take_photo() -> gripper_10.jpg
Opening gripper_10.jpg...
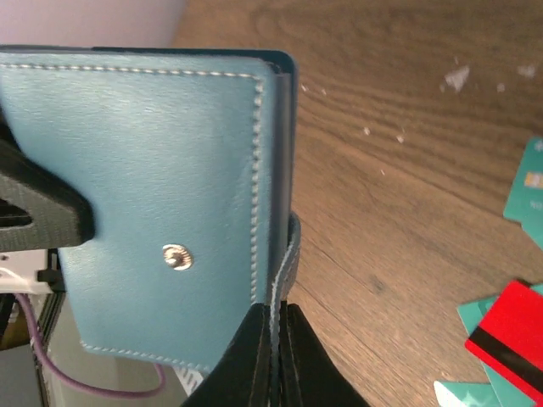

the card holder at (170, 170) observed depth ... 9 cm
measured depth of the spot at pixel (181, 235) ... 10 cm
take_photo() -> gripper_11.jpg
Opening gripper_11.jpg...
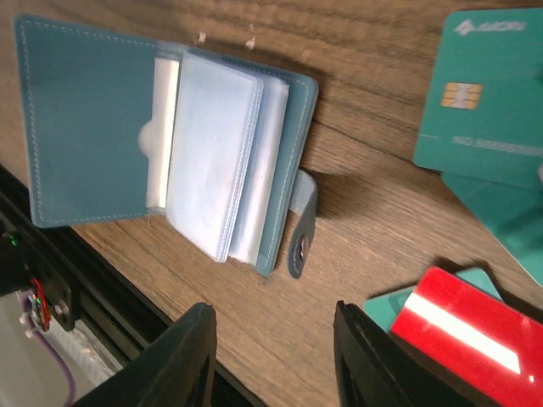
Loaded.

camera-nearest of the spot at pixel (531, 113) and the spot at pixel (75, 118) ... the spot at pixel (531, 113)
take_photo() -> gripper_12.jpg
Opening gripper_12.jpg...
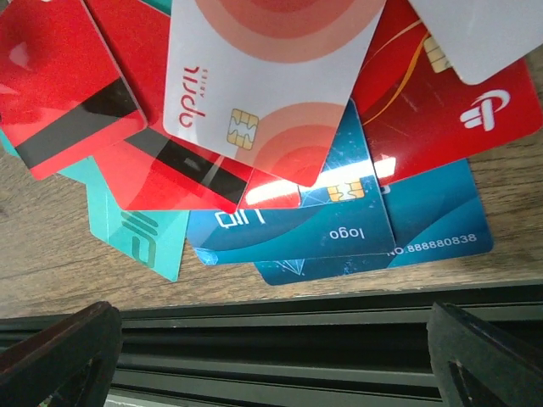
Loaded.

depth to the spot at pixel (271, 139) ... 10 cm
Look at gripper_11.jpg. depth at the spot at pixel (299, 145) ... 15 cm
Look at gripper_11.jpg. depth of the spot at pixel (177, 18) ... 18 cm
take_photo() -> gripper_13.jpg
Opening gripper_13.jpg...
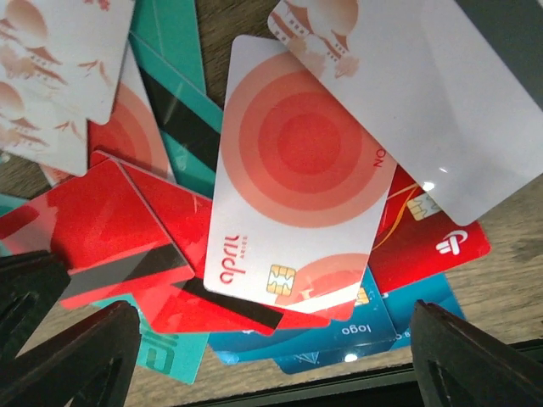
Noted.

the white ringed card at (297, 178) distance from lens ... 11 cm
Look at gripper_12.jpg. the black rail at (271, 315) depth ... 17 cm
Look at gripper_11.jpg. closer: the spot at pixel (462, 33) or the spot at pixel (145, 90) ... the spot at pixel (462, 33)
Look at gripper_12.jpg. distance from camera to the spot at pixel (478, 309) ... 12 cm
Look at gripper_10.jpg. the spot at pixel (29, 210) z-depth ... 10 cm
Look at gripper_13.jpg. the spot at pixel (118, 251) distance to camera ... 13 cm
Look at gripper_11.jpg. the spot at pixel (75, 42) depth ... 14 cm
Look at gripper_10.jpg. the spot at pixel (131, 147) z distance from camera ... 9 cm
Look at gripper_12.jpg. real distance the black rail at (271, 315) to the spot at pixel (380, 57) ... 13 cm
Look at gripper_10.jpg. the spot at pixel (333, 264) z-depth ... 30 cm
